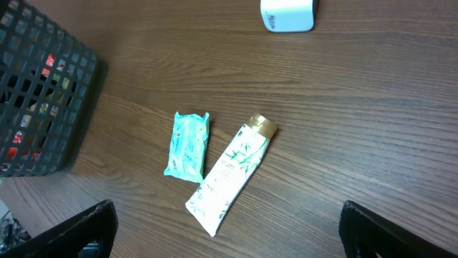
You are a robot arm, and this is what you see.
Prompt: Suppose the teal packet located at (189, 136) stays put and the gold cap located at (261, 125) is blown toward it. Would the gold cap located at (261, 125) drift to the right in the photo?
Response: no

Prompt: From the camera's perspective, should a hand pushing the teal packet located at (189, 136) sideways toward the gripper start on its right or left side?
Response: left

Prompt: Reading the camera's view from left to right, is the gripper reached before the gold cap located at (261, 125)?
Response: yes

